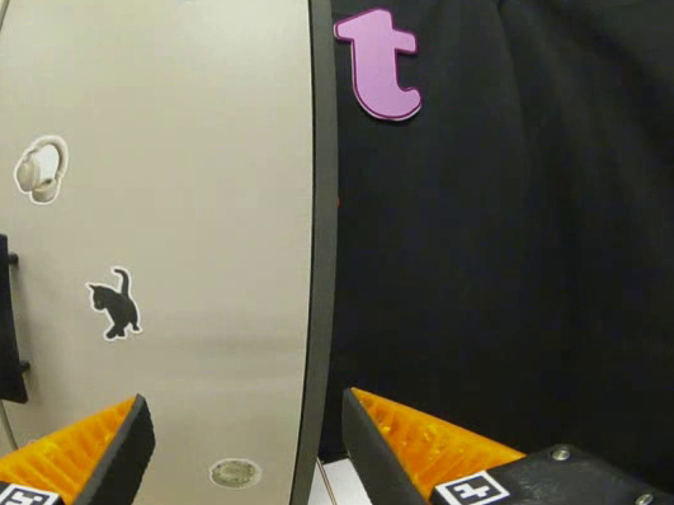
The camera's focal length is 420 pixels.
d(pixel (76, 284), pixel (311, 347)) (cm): 18
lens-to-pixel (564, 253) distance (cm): 84
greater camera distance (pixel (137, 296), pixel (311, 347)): pixel (311, 347)
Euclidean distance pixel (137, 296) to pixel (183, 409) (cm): 11
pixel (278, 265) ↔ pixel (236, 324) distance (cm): 6
